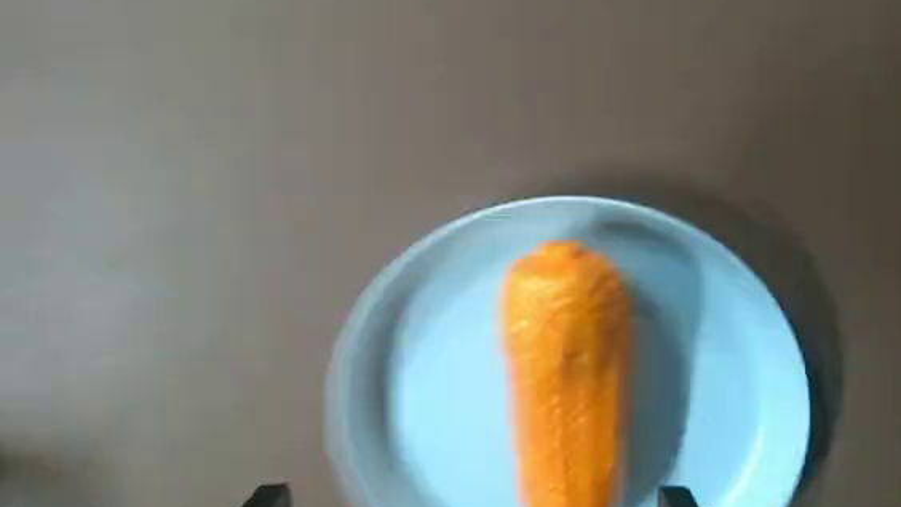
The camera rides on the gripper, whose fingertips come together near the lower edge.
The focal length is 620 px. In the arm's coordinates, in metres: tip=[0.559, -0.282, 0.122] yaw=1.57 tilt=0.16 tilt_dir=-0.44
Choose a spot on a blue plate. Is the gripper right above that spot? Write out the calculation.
Blue plate: pixel (420, 447)
Going straight down, the gripper lands at: (505, 368)
Offset right in the picture ~ -0.042 m
Offset up in the picture ~ -0.054 m
Picture right, in the arm's axes = (cos(yaw), sin(yaw)) = (cos(1.57), sin(1.57)) = (0.001, 1.000)
Picture up, in the arm's axes = (-sin(yaw), cos(yaw)) = (-1.000, 0.001)
Move = offset right * picture right + offset up * picture up = -0.042 * (0.001, 1.000) + (-0.054) * (-1.000, 0.001) = (0.054, -0.042) m
Target = tip + move = (0.559, -0.282) + (0.054, -0.042) = (0.613, -0.324) m
Distance to move = sqrt(0.054**2 + (-0.042)**2) = 0.068 m
Lined up (within 0.02 m)? 0.068 >= 0.02, so no
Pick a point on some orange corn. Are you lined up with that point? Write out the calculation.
Orange corn: pixel (566, 296)
Going straight down, the gripper lands at: (505, 368)
Offset right in the picture ~ 0.021 m
Offset up in the picture ~ 0.032 m
Picture right, in the arm's axes = (cos(yaw), sin(yaw)) = (cos(1.57), sin(1.57)) = (0.001, 1.000)
Picture up, in the arm's axes = (-sin(yaw), cos(yaw)) = (-1.000, 0.001)
Move = offset right * picture right + offset up * picture up = 0.021 * (0.001, 1.000) + 0.032 * (-1.000, 0.001) = (-0.032, 0.021) m
Target = tip + move = (0.559, -0.282) + (-0.032, 0.021) = (0.527, -0.261) m
Distance to move = sqrt((-0.032)**2 + 0.021**2) = 0.038 m
Lined up (within 0.02 m)? 0.038 >= 0.02, so no
